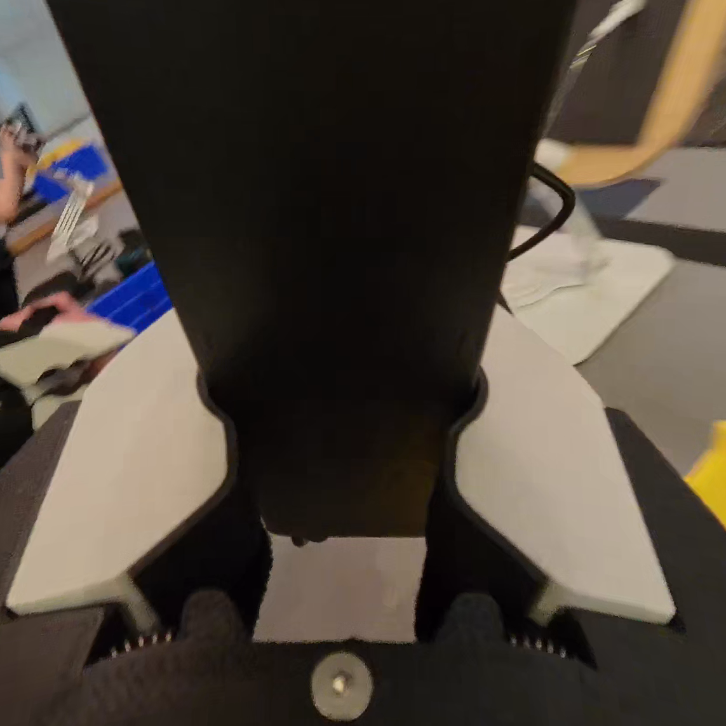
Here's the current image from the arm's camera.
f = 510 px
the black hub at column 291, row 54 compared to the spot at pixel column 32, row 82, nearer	The black hub at column 291, row 54.
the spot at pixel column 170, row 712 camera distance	4.9 cm.
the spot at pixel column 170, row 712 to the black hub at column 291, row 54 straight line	6.2 cm.
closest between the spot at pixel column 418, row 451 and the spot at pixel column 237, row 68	The spot at pixel column 237, row 68.
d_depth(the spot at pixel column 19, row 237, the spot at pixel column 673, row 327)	129.5 cm.
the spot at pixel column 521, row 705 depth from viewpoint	5.1 cm.
